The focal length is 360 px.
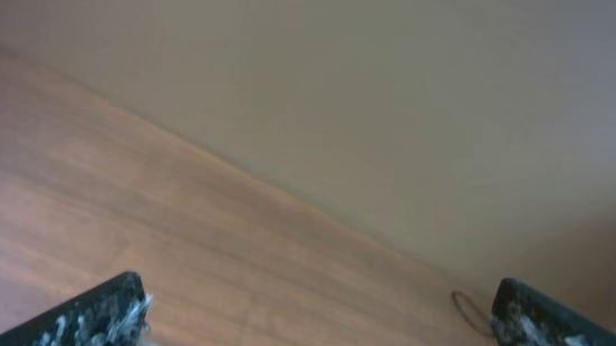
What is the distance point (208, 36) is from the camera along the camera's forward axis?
0.61m

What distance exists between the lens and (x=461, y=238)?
0.79 m

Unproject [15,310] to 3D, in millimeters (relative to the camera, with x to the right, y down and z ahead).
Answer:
(-251, 118, 320)

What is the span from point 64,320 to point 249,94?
610 mm

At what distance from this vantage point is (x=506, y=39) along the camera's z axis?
59.8 centimetres

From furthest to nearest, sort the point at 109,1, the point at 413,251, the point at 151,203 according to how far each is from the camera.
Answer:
the point at 413,251 > the point at 109,1 > the point at 151,203

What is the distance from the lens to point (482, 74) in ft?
2.06

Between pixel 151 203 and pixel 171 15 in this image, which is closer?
pixel 151 203

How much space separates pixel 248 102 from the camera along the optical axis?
2.160 feet

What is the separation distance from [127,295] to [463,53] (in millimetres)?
653

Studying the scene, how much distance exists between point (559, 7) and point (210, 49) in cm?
58.8

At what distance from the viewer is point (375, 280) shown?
25.69 inches

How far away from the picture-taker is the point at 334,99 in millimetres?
653

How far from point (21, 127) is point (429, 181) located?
2.206 feet

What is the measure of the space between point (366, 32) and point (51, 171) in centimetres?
49.7

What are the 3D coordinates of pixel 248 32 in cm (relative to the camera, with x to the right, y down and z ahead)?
(-9.9, -23.4, 60.4)

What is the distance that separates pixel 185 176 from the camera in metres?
0.59

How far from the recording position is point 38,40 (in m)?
0.61

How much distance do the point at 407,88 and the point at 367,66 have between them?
0.08m

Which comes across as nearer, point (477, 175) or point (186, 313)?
point (186, 313)

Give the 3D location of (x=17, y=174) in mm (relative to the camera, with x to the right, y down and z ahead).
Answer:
(-335, 2, 427)

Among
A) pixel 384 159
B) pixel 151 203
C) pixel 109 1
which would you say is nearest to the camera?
pixel 151 203

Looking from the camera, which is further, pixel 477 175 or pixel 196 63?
pixel 477 175
